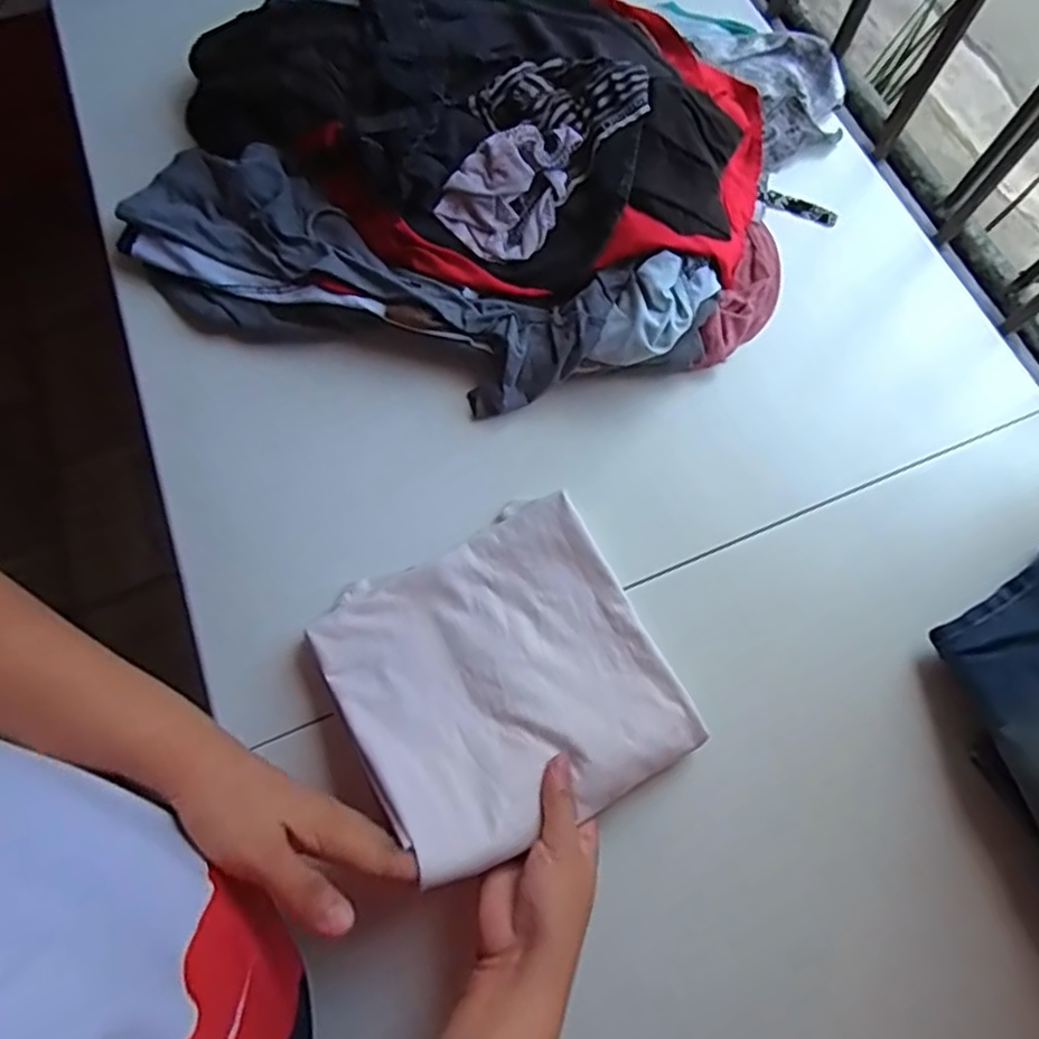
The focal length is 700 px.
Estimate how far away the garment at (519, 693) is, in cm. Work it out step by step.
Endpoints: (365, 766), (642, 623)
Real size ~ 22.4 cm
Apparent size = sqrt((642 - 365)**2 + (766 - 623)**2) = 312 px
Distance = focal length * real size / apparent size = 700 * 22.4 / 312 = 50.3 cm
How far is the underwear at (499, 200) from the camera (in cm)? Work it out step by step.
Endpoints: (564, 123), (481, 259)
Real size ~ 14.0 cm
Apparent size = sqrt((564 - 481)**2 + (259 - 123)**2) = 159 px
Distance = focal length * real size / apparent size = 700 * 14.0 / 159 = 61.6 cm
